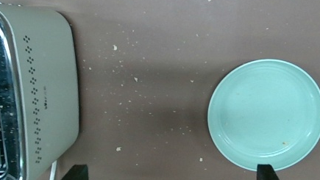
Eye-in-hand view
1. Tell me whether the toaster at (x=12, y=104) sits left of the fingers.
yes
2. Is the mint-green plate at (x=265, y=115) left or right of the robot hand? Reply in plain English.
To reach the mint-green plate at (x=265, y=115), the hand has to go right.
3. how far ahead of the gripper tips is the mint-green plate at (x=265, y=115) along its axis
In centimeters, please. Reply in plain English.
To be level with the mint-green plate at (x=265, y=115), the gripper must still advance 33.2 centimeters.
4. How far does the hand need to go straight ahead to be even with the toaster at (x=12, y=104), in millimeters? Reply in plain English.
Moving straight along its axis, the tool tip reaches the level of the toaster at (x=12, y=104) after 159 millimeters.
